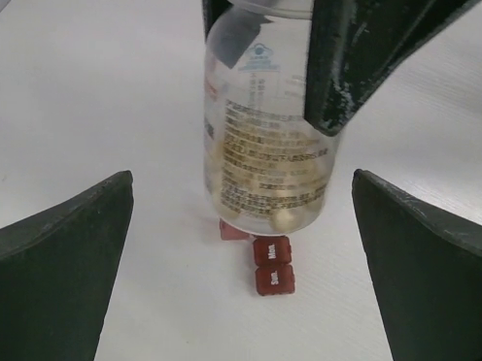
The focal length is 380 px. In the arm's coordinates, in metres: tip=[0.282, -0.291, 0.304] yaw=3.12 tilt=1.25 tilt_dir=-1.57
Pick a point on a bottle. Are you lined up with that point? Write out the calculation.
Bottle: at (268, 161)
Spot straight below the gripper: (242, 179)
Error right in the image: about 0.011 m
Error up in the image: about -0.002 m
Image right, in the arm's axes = (cos(yaw), sin(yaw)) = (cos(3.12), sin(3.12)) = (-1.000, 0.022)
Image up, in the arm's axes = (-sin(yaw), cos(yaw)) = (-0.022, -1.000)
Move = error right * image right + error up * image up = 0.011 * (-1.000, 0.022) + (-0.002) * (-0.022, -1.000) = (-0.011, 0.002) m
Target = tip + move = (0.282, -0.291) + (-0.011, 0.002) = (0.271, -0.289) m
Length of the move = sqrt((-0.011)^2 + 0.002^2) = 0.011 m
Lined up (within 0.02 m)? 0.011 < 0.02, so yes
